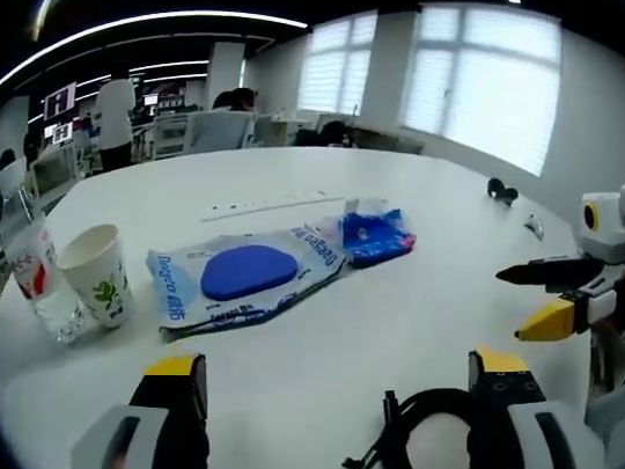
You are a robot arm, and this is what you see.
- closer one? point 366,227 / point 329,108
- Point 366,227
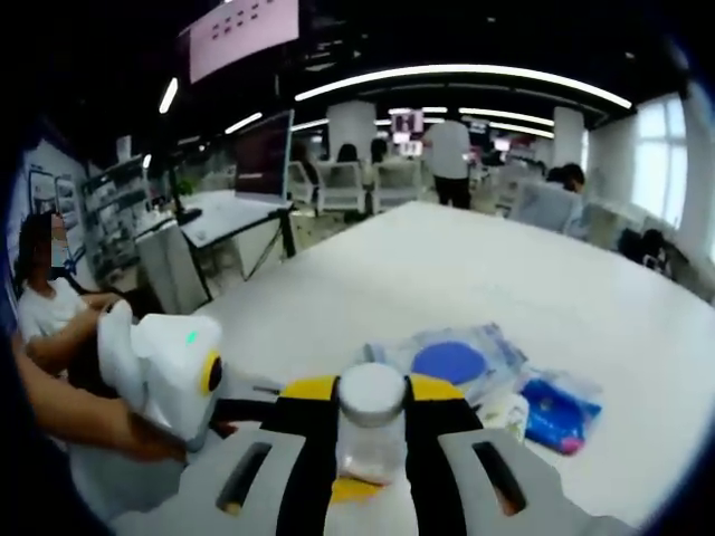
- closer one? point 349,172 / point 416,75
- Point 349,172
